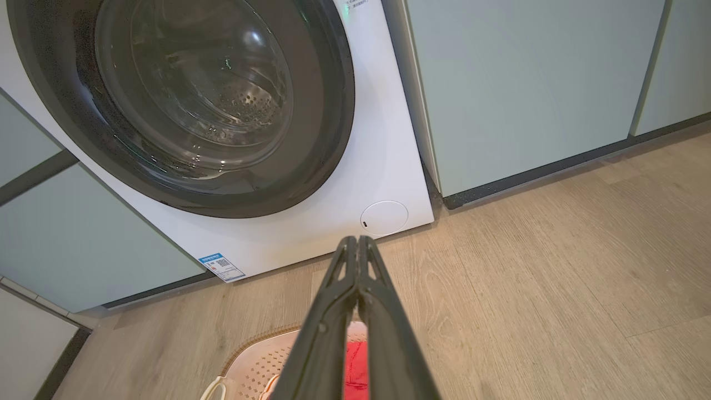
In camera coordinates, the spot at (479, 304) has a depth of 52.2 cm.
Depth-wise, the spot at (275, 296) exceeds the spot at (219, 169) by 17.6 cm.
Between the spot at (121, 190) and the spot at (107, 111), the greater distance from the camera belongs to the spot at (121, 190).
